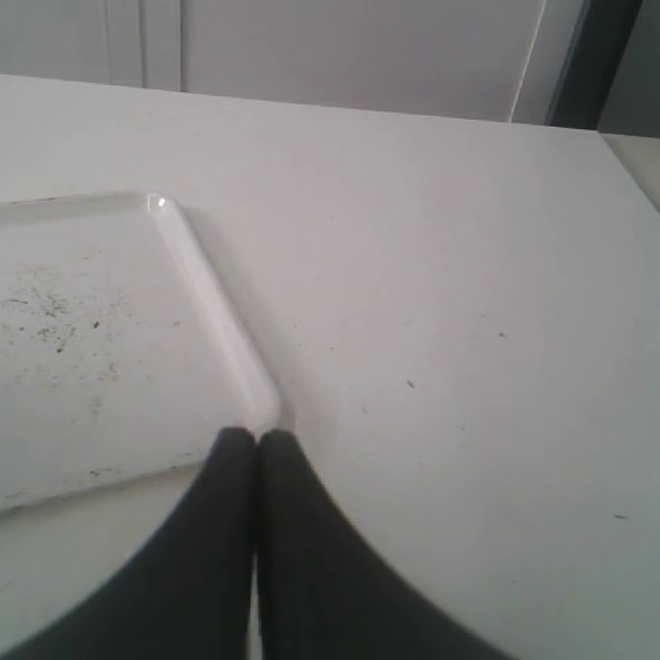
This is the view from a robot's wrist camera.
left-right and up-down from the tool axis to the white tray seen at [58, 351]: Left by 10.7 cm; down by 8.7 cm
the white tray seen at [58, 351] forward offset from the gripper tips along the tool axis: 24.3 cm
